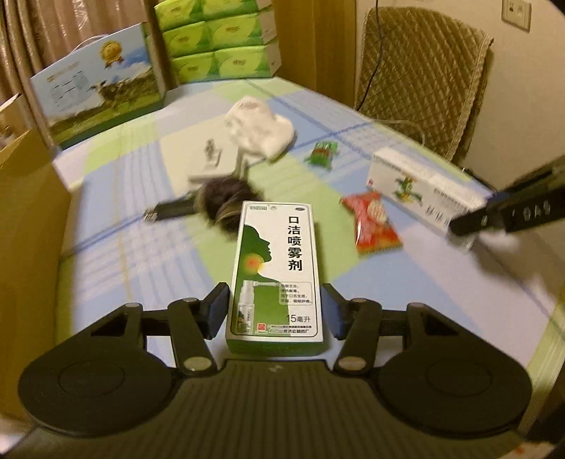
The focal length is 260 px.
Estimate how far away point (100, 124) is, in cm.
45.0
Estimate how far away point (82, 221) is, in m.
0.28
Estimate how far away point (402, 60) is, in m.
0.61
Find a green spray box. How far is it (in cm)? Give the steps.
Pixel: (275, 306)
Opposite edges: (232, 278), (318, 278)
Span in pixels = 318 - 232 = 86 px
True span ≈ 4.7 cm
Distance = focal length * true span / span in pixels = 260 * 4.7 / 86 = 14.2 cm
